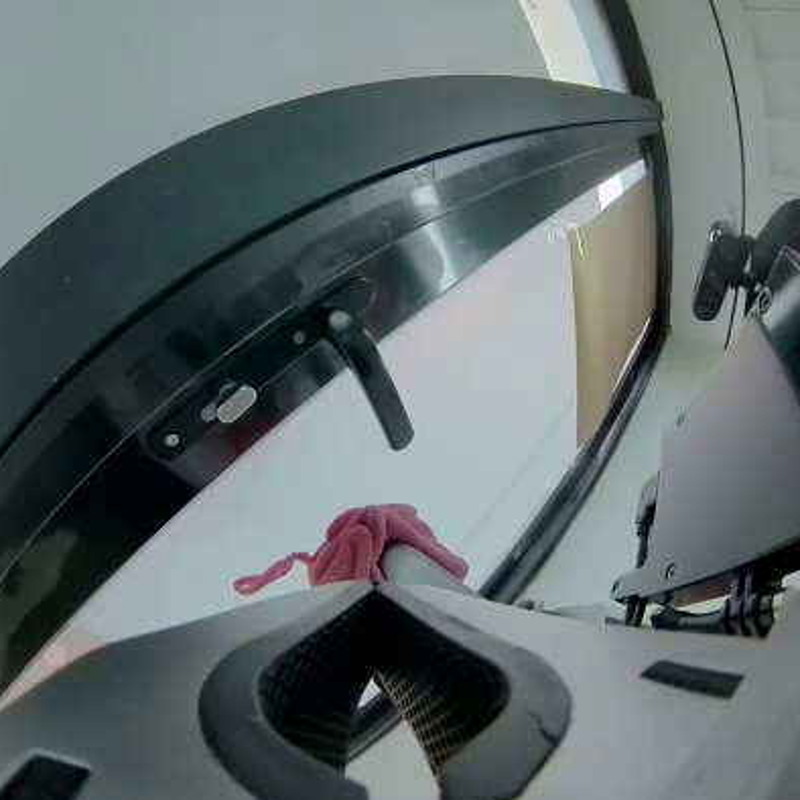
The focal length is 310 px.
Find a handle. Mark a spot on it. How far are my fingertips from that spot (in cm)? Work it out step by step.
Where the fingertips would meet: pixel (407, 556), depth: about 11.0 cm
Handle: pixel (368, 374), depth: about 21.4 cm
Ahead = object depth - fingertip depth = 21.4 - 11.0 = 10.4 cm
Right of the fingertips: about -2.0 cm
Down from the fingertips: about -8.2 cm
Total distance = sqrt(ahead^2 + right^2 + down^2) = sqrt(10.4^2 + (-2.0)^2 + (-8.2)^2) = 13.4 cm
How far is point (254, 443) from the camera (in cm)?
24.2
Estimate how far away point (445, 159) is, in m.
0.205
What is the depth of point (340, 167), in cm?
16.2
